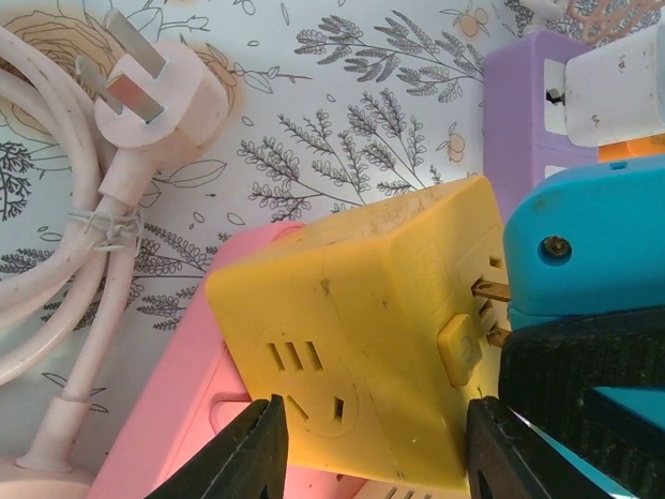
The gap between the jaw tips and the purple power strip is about 158 millimetres.
